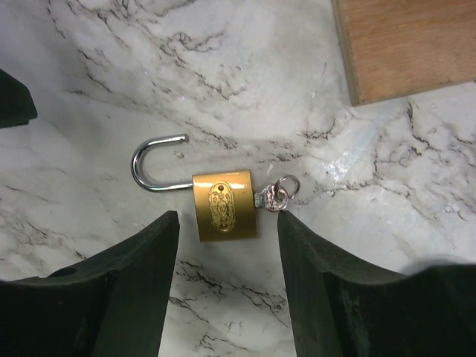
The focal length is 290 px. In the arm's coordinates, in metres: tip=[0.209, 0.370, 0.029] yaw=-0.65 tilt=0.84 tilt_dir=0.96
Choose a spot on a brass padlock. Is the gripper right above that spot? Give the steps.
Brass padlock: pixel (225, 204)
Where the gripper would land: (228, 217)
Error right in the image ≈ 0.000 m
Error up in the image ≈ 0.007 m
Image right, in the arm's axes = (cos(yaw), sin(yaw)) = (cos(-0.65), sin(-0.65)) = (0.796, -0.605)
Image up, in the arm's axes = (-sin(yaw), cos(yaw)) = (0.605, 0.796)
Move = error right · image right + error up · image up = 0.000 · (0.796, -0.605) + 0.007 · (0.605, 0.796) = (0.004, 0.006) m
New position = tip + move = (0.209, 0.370) + (0.004, 0.006) = (0.213, 0.376) m
Distance to move = √(0.004² + 0.006²) = 0.007 m
Lined up (within 0.02 m)? 0.007 < 0.02, so yes
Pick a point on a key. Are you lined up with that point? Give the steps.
Key: pixel (277, 195)
Where the gripper would land: (228, 217)
Error right in the image ≈ 0.027 m
Error up in the image ≈ 0.011 m
Image right, in the arm's axes = (cos(yaw), sin(yaw)) = (cos(-0.65), sin(-0.65)) = (0.796, -0.605)
Image up, in the arm's axes = (-sin(yaw), cos(yaw)) = (0.605, 0.796)
Move = error right · image right + error up · image up = 0.027 · (0.796, -0.605) + 0.011 · (0.605, 0.796) = (0.028, -0.008) m
New position = tip + move = (0.209, 0.370) + (0.028, -0.008) = (0.237, 0.362) m
Distance to move = √(0.028² + (-0.008)²) = 0.029 m
Lined up (within 0.02 m)? 0.029 ≥ 0.02, so no
